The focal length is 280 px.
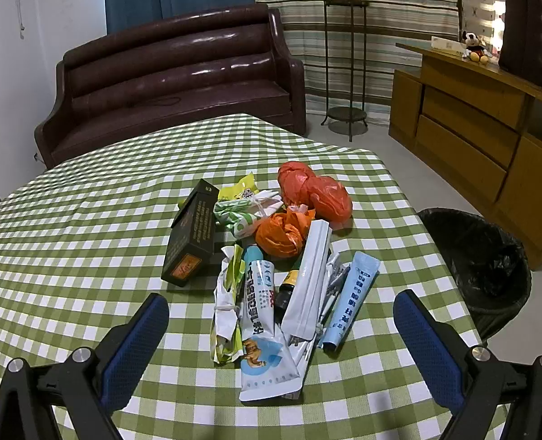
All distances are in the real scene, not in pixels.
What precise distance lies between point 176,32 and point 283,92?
1019mm

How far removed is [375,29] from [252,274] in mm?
2081

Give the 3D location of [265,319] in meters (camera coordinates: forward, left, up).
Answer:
(0.167, 0.004, -0.062)

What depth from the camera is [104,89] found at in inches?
66.24

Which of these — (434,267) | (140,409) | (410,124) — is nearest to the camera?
(140,409)

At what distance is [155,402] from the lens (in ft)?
0.477

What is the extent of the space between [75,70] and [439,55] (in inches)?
98.45

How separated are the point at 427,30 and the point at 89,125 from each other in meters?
2.489

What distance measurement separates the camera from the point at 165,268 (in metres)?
0.196

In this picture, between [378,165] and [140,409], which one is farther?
[378,165]

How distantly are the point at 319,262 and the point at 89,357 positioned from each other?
0.157 metres

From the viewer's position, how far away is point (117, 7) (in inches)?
58.16

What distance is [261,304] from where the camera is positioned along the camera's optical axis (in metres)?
0.173

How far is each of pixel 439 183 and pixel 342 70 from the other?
107.7 centimetres

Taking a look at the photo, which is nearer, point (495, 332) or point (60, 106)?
point (495, 332)

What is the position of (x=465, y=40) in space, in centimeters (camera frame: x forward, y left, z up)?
(100.6, -107.9, 100.6)

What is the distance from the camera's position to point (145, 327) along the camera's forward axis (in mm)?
87

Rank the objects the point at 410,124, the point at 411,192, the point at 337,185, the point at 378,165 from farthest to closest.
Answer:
the point at 410,124
the point at 411,192
the point at 378,165
the point at 337,185

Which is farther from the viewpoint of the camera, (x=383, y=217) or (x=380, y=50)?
(x=380, y=50)

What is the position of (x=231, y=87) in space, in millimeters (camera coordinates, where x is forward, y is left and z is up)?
(1766, 281, 925)

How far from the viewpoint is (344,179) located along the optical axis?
32.3 cm

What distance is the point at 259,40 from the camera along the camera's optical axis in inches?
70.68

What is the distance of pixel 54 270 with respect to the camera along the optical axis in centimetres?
24.4
